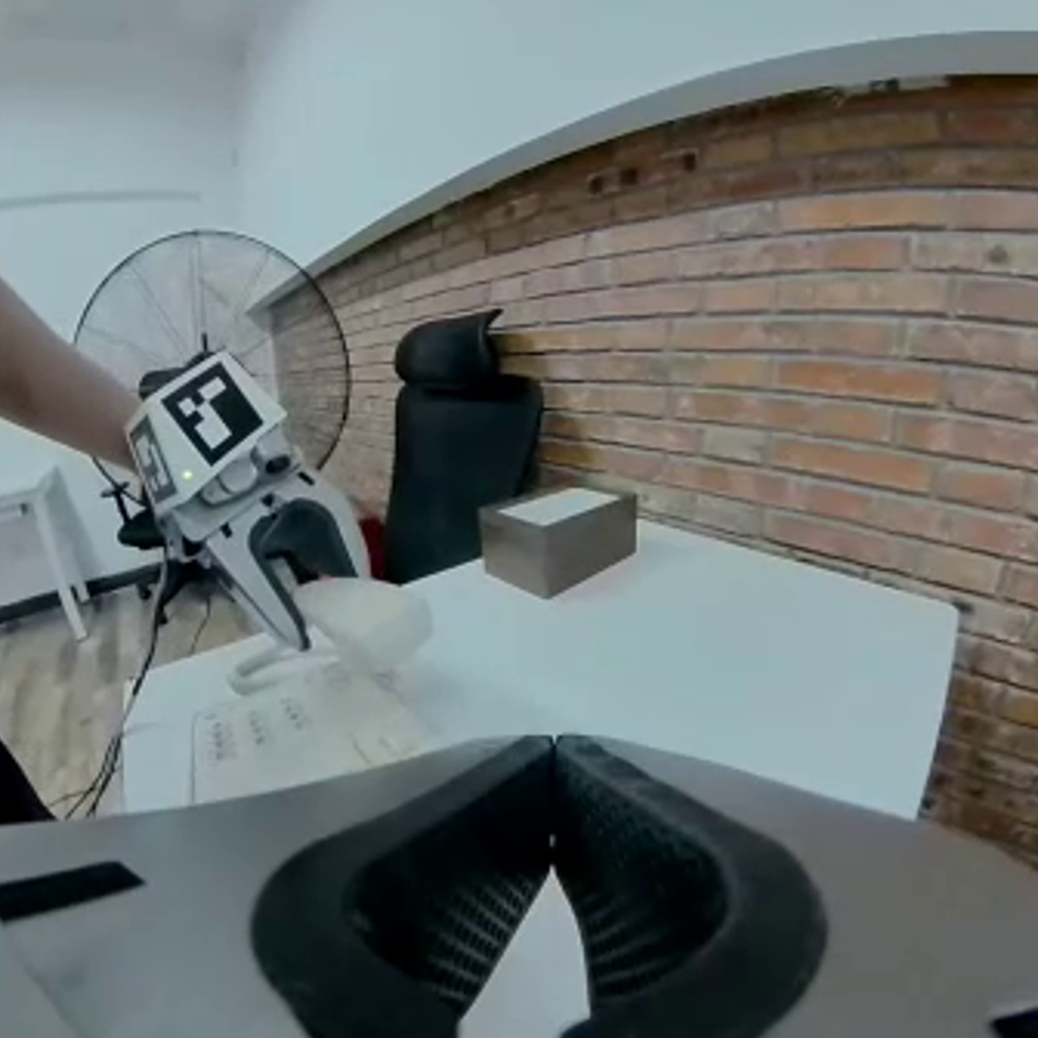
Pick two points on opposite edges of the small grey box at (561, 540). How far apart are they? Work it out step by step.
Real size ~ 22.3 cm
Endpoints: (487, 560), (633, 522)
Size in the image = sqrt((633 - 487)**2 + (560 - 522)**2) = 151 px
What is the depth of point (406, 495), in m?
1.184
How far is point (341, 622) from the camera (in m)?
0.262
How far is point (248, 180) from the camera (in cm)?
193.8
